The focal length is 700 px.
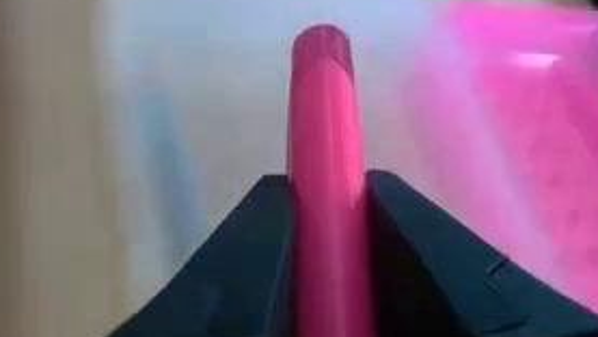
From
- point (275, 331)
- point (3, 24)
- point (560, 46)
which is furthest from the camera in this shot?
point (560, 46)

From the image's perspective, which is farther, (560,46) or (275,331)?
(560,46)

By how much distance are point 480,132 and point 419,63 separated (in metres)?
0.041

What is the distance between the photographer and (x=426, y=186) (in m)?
0.276

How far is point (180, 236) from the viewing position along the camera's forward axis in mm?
226

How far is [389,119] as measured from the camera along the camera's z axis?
28.8cm

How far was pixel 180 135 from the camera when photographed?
0.800ft

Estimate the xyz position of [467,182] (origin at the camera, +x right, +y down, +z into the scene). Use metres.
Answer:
(0.061, 0.004, 0.263)

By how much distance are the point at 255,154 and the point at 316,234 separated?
16.3 cm

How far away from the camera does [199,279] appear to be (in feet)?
0.238

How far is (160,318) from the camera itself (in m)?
0.065

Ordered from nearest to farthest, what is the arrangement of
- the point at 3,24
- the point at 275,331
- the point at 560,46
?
the point at 275,331
the point at 3,24
the point at 560,46

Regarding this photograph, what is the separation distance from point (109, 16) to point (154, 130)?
0.051m

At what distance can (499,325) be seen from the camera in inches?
2.52

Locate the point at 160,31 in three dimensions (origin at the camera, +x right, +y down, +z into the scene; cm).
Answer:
(-5.3, -5.2, 26.2)

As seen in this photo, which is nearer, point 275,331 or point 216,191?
point 275,331

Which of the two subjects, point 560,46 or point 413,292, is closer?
point 413,292

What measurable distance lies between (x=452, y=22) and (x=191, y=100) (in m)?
0.126

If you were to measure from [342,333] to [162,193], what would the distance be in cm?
15.6

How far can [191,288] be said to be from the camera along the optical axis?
7.1 cm

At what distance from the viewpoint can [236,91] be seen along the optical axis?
0.863 feet

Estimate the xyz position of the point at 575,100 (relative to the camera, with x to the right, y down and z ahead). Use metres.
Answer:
(0.134, -0.034, 0.350)
